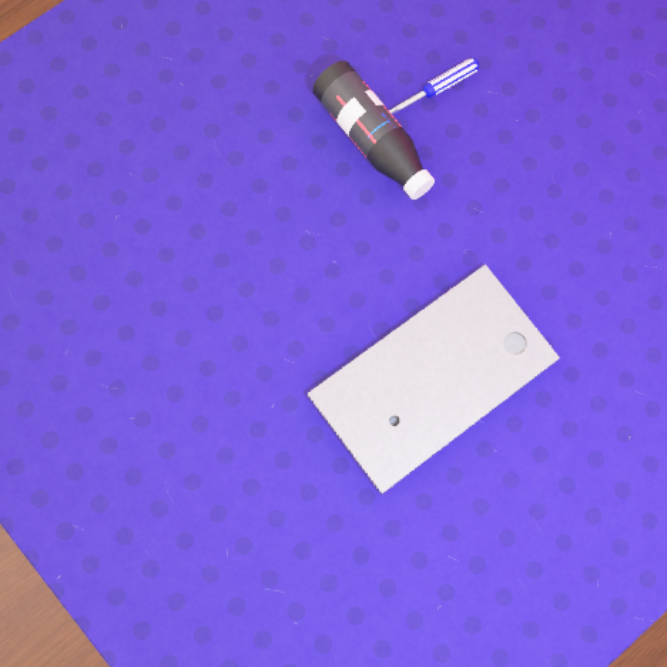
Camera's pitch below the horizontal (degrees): 76
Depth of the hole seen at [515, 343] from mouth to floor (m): 0.007
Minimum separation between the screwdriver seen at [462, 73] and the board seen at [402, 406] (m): 0.189
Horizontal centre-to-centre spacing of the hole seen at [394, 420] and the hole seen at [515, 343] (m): 0.142
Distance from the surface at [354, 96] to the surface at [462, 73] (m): 0.128
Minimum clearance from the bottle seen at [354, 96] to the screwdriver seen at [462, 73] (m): 0.009
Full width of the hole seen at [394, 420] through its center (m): 0.010
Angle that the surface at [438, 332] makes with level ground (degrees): 0
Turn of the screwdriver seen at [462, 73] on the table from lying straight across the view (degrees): 32
